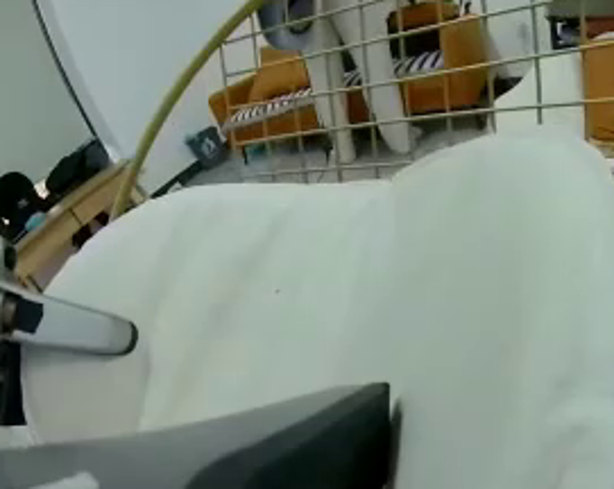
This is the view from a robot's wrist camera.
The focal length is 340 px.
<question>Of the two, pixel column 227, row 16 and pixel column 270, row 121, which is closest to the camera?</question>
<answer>pixel column 270, row 121</answer>
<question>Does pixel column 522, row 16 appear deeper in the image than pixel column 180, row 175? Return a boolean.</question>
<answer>false</answer>
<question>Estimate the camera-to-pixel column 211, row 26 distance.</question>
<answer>2.64 m</answer>
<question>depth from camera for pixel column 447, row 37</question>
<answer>1.26 m</answer>
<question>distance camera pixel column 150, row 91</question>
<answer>2.77 m</answer>
